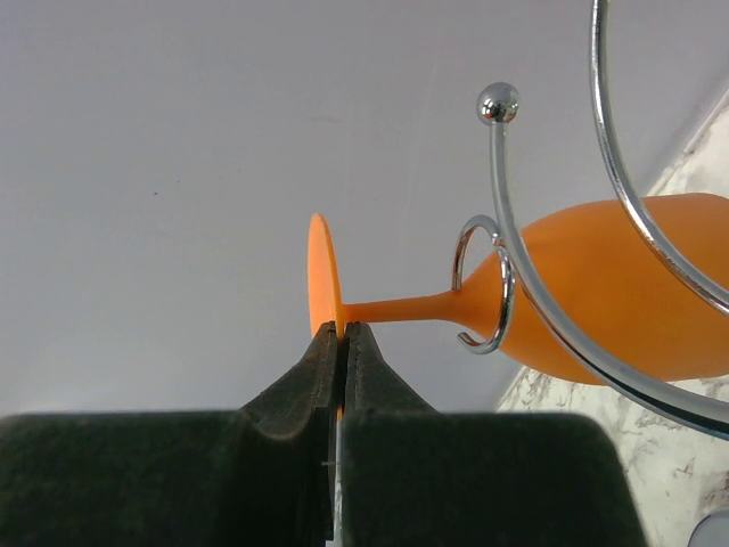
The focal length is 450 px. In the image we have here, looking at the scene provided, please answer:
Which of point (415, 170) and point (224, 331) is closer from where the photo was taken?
point (415, 170)

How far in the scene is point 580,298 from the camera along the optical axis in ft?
0.517

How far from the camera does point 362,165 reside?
429 mm

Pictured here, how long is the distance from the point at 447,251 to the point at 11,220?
0.472 meters

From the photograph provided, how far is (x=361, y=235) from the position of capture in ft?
1.658

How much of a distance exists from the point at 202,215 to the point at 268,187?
0.085 metres

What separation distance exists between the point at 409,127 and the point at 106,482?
40.0 cm

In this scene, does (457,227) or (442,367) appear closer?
(457,227)

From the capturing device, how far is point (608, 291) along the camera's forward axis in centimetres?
15.6

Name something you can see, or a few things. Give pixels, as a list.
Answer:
- orange wine glass (621, 285)

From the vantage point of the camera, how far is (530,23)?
0.329 meters

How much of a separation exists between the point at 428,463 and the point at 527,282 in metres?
0.097

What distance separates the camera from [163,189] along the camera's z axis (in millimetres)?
443

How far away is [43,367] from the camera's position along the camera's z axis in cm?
71.1

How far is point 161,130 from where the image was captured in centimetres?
39.2

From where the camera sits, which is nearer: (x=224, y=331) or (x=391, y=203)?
(x=391, y=203)

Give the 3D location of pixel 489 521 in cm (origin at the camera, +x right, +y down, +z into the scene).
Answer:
(0.8, 1.6, 2.8)

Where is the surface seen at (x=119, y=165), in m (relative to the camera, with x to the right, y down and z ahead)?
(-0.235, -0.105, 0.418)
